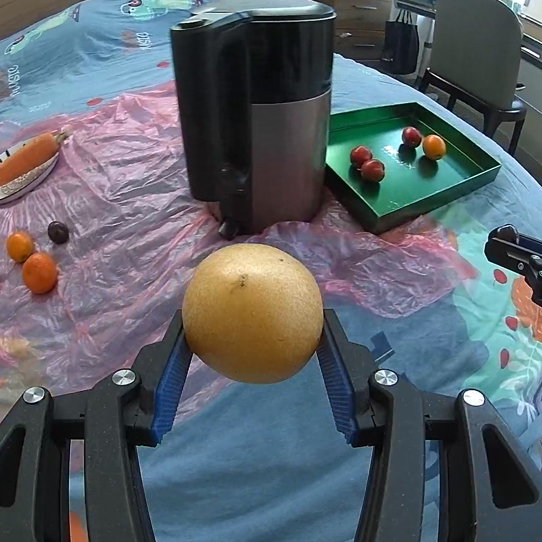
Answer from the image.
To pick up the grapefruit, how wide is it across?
0.047 m
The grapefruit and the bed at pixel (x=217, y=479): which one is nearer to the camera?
the grapefruit
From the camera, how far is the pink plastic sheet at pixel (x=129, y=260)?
0.315 m
